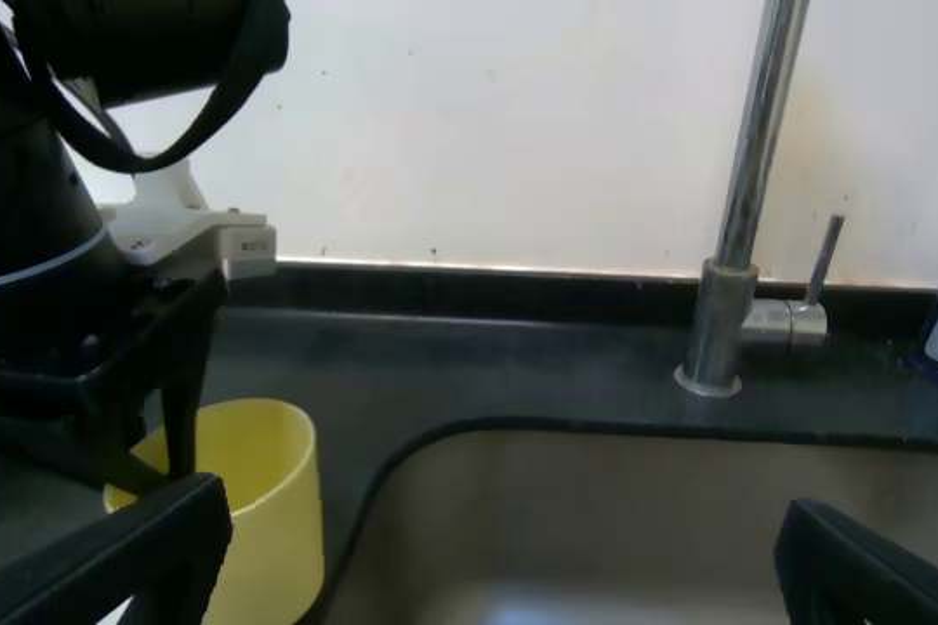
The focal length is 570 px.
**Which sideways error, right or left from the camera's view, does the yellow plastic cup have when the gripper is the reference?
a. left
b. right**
a.

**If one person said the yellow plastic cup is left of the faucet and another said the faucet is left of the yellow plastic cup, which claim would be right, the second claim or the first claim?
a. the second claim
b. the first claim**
b.

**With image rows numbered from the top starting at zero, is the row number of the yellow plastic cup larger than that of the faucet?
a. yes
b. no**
a.

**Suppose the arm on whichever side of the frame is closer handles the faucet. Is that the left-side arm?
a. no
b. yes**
a.

